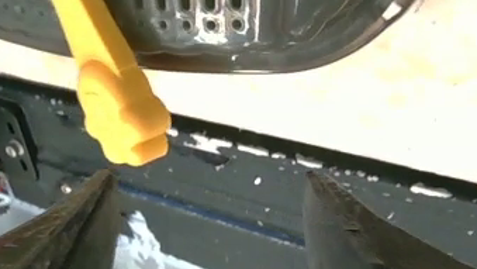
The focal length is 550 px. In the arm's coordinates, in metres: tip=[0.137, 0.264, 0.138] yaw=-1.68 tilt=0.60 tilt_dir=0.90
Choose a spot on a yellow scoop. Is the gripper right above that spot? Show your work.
Yellow scoop: pixel (120, 102)
Going straight down, the gripper lands at: (361, 17)
Error right in the picture ≈ -0.054 m
Error up in the picture ≈ -0.007 m
Picture right, in the arm's axes = (cos(yaw), sin(yaw)) = (cos(-1.68), sin(-1.68)) = (-0.109, -0.994)
Picture up, in the arm's axes = (-sin(yaw), cos(yaw)) = (0.994, -0.109)
Move = error right × picture right + error up × picture up = -0.054 × (-0.109, -0.994) + (-0.007) × (0.994, -0.109) = (-0.001, 0.054) m
Goal = tip + move = (0.137, 0.264) + (-0.001, 0.054) = (0.136, 0.318) m
Distance to move = √((-0.001)² + 0.054²) = 0.054 m
Lined up (within 0.02 m)? 0.054 ≥ 0.02, so no
